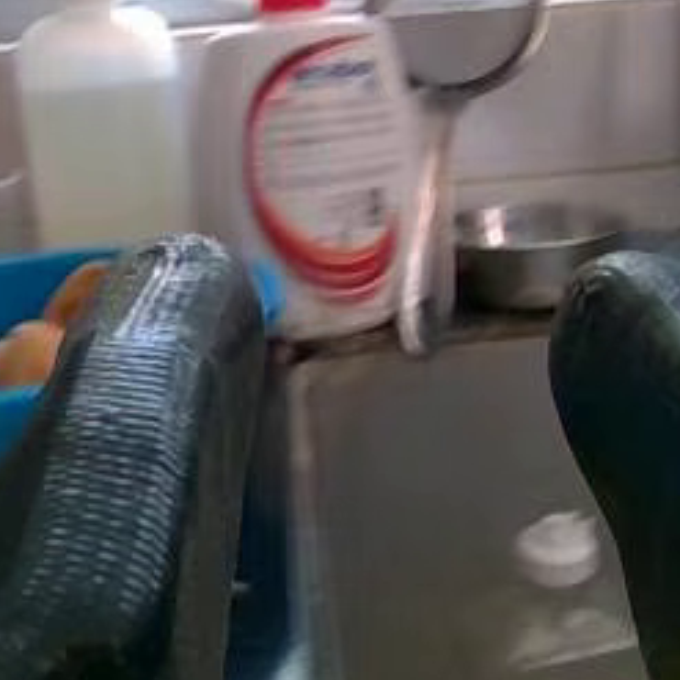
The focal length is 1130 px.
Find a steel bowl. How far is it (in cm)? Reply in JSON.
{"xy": [524, 251], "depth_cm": 47.1}
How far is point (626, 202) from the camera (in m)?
0.520
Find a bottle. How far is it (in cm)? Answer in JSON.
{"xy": [100, 105], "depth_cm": 45.8}
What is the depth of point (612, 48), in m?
0.518
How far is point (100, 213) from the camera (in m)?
0.467
